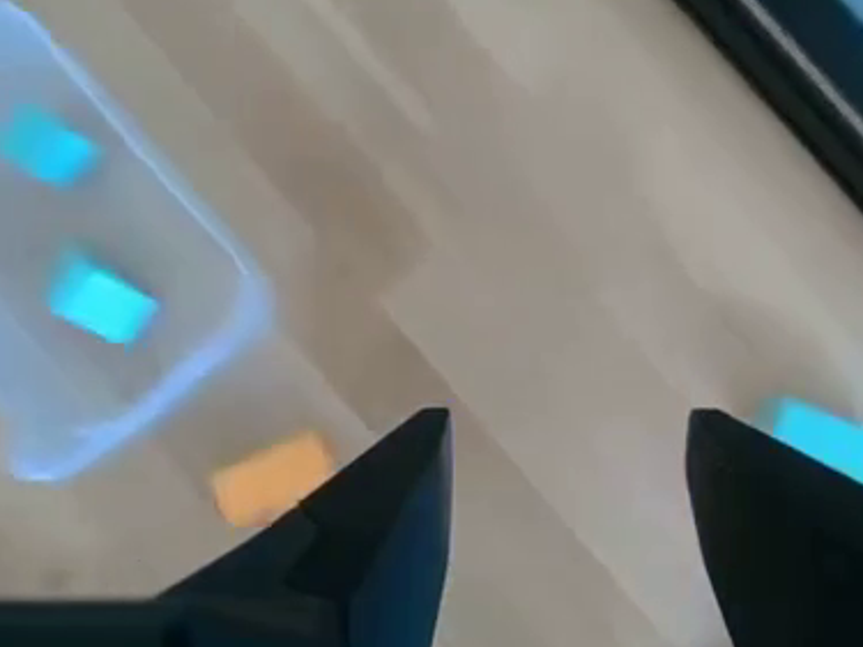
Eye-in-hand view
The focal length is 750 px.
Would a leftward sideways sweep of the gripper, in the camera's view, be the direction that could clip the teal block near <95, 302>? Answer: yes
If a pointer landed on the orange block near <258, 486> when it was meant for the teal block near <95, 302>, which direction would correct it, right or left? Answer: left
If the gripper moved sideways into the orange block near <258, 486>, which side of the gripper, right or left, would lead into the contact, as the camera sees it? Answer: left
